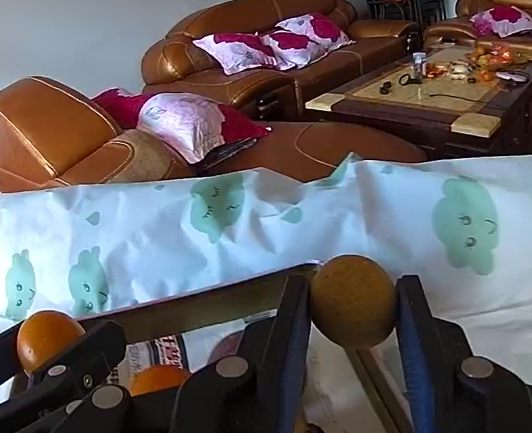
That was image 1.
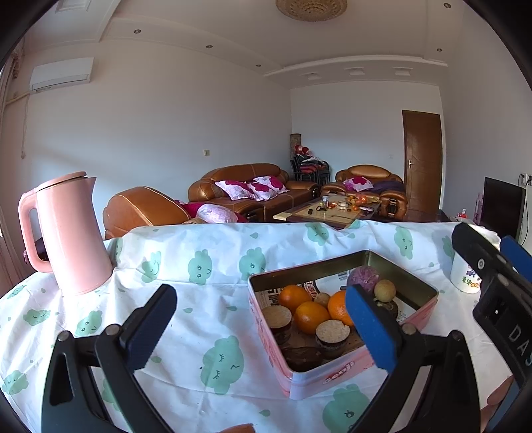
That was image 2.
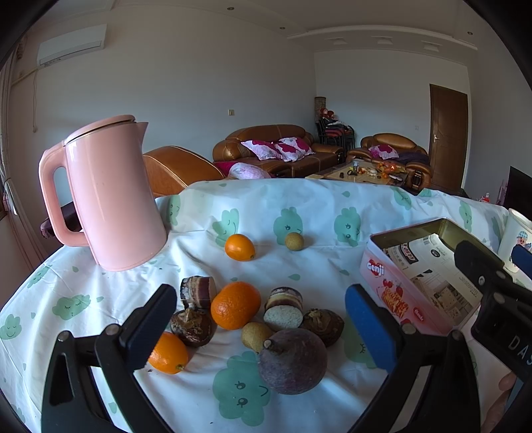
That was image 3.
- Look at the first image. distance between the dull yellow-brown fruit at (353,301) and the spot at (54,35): 2.60 meters
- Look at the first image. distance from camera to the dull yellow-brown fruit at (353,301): 0.11 meters
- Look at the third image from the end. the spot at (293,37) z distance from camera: 2.61 meters
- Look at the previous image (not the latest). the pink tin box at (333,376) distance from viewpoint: 0.12 meters
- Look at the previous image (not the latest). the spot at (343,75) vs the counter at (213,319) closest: The counter at (213,319)
